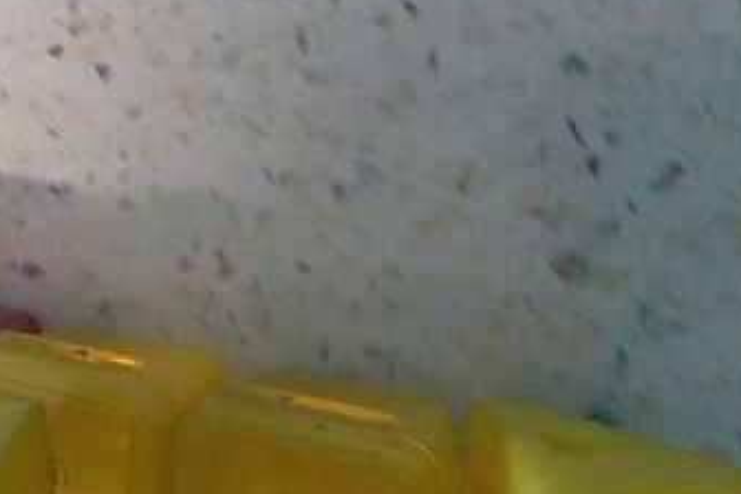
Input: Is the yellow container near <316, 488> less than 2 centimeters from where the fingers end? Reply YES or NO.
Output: YES
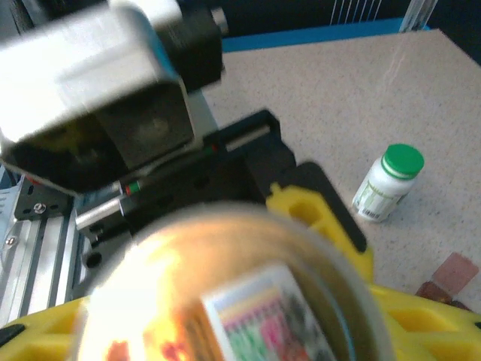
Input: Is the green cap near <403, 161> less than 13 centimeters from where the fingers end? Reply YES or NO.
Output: NO
